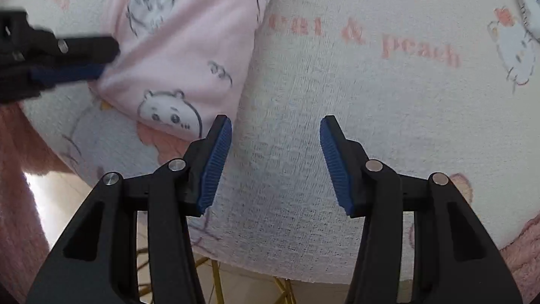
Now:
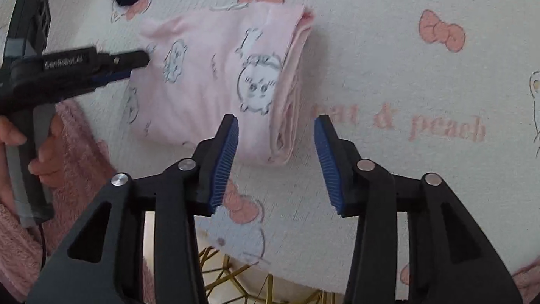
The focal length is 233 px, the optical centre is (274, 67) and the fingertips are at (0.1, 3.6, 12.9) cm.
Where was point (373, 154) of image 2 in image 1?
[346, 66]
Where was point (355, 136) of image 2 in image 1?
[323, 45]
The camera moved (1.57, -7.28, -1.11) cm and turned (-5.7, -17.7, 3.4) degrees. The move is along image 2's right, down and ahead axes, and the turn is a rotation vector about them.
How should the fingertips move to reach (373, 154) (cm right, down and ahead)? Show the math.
Match in image 1: (346, 66)
Lens distortion: too large to triangulate
Depth by eye: about 19.8 cm
Right of the camera: about 9.5 cm
Down from the camera: about 8.3 cm
From the fingertips = (right, down, depth) - fingertips = (9.5, 8.3, 19.8) - (0.1, 3.6, 12.9) = (9.4, 4.7, 6.9) cm
Would closing now pinch that exact spot? no
